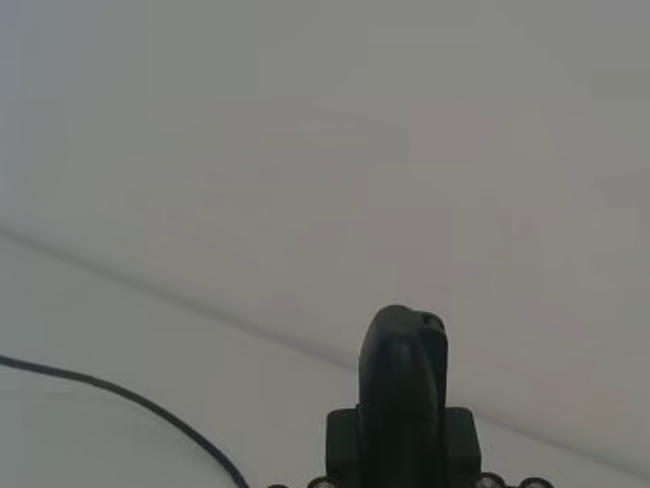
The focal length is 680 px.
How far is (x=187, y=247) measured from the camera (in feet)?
1.929

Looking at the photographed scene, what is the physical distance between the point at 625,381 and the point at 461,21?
0.890 ft

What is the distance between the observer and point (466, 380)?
51.4 cm

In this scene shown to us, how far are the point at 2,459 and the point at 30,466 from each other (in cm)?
1.6

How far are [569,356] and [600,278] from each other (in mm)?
64

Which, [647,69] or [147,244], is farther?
[147,244]

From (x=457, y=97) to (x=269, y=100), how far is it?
137mm

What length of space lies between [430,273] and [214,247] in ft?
0.613

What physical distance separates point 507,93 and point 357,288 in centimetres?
18.9

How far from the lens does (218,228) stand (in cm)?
56.9

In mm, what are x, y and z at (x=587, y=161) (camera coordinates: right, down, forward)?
(169, -53, 430)

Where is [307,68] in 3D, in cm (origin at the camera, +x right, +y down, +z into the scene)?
(-1.1, -12.2, 48.3)

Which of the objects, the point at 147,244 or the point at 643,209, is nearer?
the point at 643,209

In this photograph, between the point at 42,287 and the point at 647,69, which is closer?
the point at 647,69

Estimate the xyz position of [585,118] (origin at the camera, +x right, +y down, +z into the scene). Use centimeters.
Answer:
(16.4, -7.9, 42.3)

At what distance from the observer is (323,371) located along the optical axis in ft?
1.743

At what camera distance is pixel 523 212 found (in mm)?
460

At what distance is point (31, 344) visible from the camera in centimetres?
49.0

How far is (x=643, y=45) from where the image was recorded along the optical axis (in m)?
0.395

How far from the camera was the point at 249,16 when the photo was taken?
490 mm

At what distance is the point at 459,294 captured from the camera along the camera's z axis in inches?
19.60
